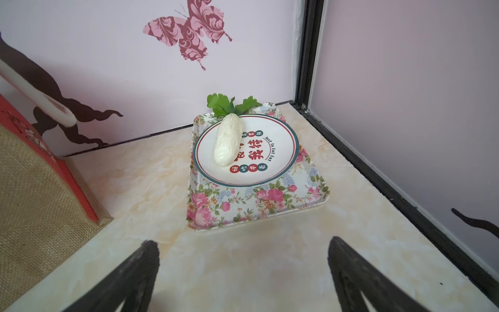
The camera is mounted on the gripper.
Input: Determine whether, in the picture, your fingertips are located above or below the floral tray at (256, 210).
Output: below
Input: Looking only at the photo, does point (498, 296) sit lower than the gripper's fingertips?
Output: yes
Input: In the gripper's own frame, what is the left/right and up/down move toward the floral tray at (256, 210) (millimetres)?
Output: 19 to the right and 109 down
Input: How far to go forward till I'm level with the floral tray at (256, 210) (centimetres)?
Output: 13.8
